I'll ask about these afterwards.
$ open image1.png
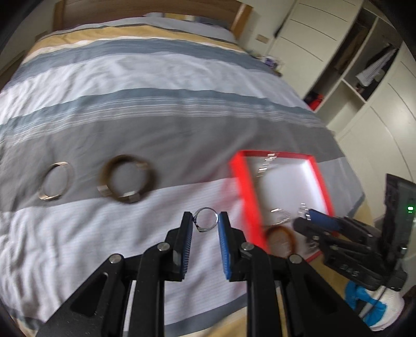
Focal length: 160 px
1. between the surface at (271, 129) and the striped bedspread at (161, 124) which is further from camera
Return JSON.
{"value": "surface at (271, 129)"}
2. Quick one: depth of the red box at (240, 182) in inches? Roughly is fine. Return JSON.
{"value_in": 10}
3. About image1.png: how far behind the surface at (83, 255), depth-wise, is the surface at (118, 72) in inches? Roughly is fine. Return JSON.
{"value_in": 8}
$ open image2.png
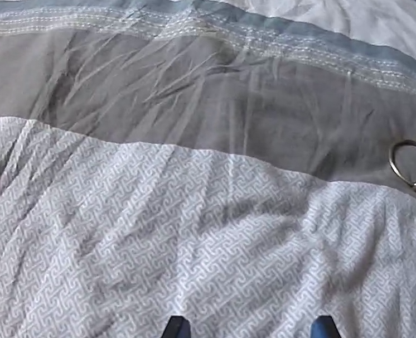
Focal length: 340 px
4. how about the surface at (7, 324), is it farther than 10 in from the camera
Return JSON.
{"value": false}
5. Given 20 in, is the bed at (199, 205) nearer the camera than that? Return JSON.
{"value": true}
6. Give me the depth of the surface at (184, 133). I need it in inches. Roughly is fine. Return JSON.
{"value_in": 11}
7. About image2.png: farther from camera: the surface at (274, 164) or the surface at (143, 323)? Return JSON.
{"value": "surface at (274, 164)"}
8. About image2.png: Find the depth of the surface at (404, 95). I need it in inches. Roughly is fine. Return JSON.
{"value_in": 14}
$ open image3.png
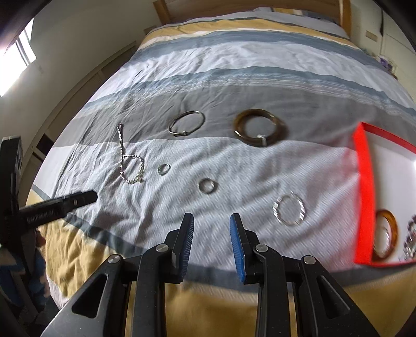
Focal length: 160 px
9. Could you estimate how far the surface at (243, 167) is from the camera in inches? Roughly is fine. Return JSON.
{"value_in": 8}
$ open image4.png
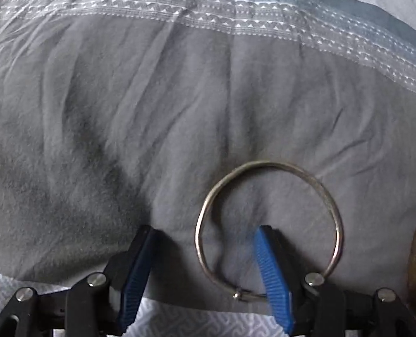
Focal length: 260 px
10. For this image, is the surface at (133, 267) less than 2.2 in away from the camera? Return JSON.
{"value": false}
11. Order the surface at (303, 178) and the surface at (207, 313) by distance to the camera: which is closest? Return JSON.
{"value": "surface at (207, 313)"}
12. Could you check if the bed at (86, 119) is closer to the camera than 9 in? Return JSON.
{"value": true}
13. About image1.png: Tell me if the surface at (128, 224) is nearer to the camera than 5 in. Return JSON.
{"value": false}
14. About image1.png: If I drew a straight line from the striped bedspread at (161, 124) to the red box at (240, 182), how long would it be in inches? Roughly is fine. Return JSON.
{"value_in": 7}
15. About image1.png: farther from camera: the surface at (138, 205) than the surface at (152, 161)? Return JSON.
{"value": false}
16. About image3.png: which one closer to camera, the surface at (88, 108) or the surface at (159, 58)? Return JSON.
{"value": "surface at (88, 108)"}
